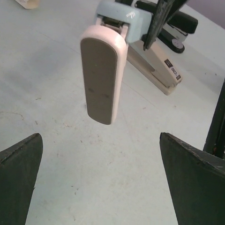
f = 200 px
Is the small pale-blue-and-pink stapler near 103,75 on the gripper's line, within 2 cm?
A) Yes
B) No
B) No
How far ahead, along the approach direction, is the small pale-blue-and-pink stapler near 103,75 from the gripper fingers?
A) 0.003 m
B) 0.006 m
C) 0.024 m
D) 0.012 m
C) 0.024 m
